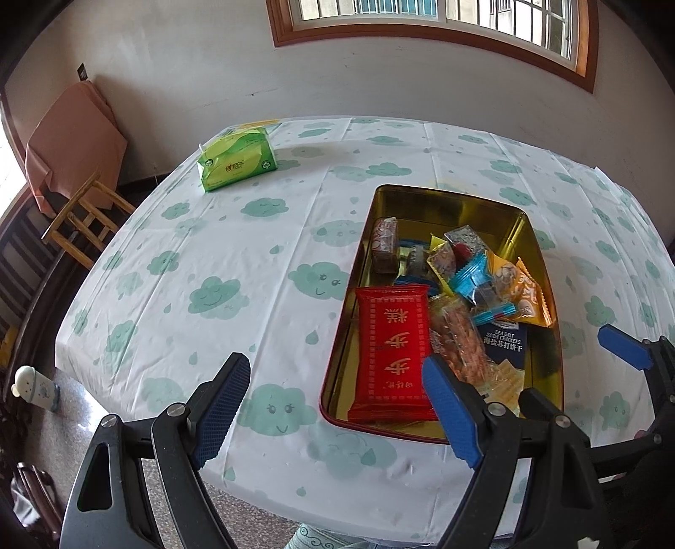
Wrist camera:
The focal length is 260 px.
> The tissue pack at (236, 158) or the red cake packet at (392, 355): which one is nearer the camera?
red cake packet
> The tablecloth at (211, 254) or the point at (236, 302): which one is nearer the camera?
point at (236, 302)
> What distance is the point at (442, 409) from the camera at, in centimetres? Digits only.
9
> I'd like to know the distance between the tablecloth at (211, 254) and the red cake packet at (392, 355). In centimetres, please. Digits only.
25
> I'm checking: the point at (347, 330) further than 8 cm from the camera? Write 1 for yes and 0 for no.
1
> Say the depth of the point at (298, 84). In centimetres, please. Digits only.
97
